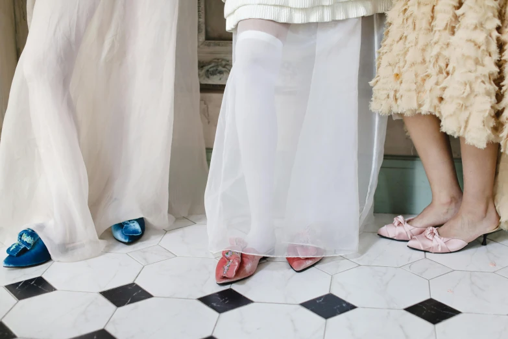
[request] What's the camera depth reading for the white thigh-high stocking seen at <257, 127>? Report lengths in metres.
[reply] about 1.99 m
